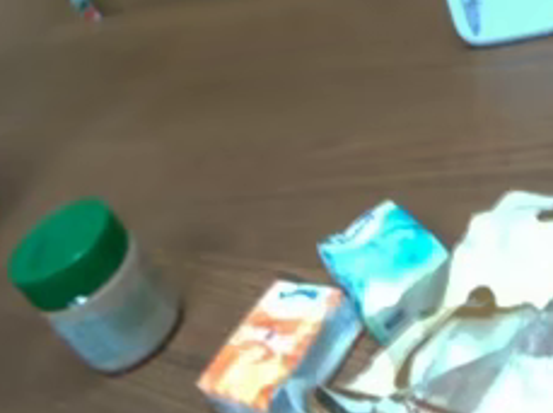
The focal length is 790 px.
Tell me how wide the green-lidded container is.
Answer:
~61mm
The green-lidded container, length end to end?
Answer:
~98mm
